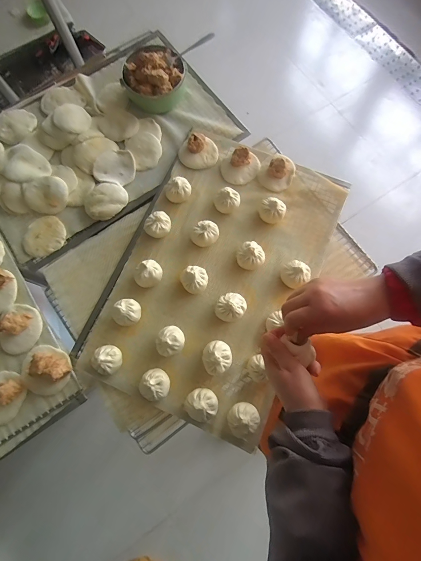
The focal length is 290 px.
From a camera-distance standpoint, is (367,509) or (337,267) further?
(337,267)

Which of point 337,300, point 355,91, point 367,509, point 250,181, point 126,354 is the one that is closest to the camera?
point 367,509

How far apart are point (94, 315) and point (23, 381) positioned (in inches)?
6.71

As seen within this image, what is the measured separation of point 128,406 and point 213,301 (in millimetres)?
261

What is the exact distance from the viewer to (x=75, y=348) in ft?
1.915

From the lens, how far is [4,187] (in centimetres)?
64.2

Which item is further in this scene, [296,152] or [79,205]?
[296,152]

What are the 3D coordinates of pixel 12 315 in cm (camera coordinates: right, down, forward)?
(-38.4, 6.8, 56.2)

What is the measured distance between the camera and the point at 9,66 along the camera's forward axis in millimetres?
1444

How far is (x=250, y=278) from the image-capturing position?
0.601m

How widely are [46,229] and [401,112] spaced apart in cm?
198.5

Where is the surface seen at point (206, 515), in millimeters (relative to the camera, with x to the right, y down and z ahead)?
(-21, 1195, 1478)

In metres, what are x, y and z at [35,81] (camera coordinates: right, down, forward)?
(-0.899, -1.027, 1.497)

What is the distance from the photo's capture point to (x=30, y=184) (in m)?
0.638

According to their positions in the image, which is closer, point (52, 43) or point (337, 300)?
point (337, 300)

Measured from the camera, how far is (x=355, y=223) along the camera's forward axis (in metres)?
1.447

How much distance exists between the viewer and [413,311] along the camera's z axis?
13.57 inches

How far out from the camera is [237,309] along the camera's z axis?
55.3 cm

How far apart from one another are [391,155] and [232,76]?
1127mm

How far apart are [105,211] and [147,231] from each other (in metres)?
0.114

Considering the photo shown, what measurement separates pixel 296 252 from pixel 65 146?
58.1 centimetres

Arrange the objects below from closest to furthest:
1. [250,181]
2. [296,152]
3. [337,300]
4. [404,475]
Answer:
1. [404,475]
2. [337,300]
3. [250,181]
4. [296,152]

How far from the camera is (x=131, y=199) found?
664 mm
